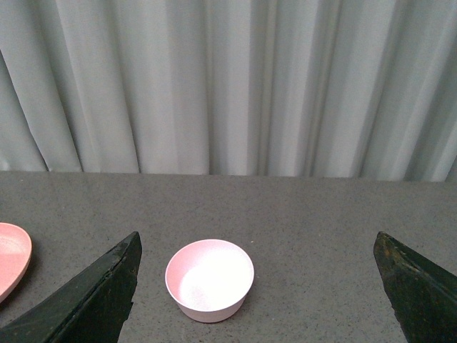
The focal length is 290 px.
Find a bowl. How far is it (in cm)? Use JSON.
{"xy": [209, 280], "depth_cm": 43.0}
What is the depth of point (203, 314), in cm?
35.7
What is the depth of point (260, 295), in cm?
41.7
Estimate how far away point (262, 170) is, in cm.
75.4
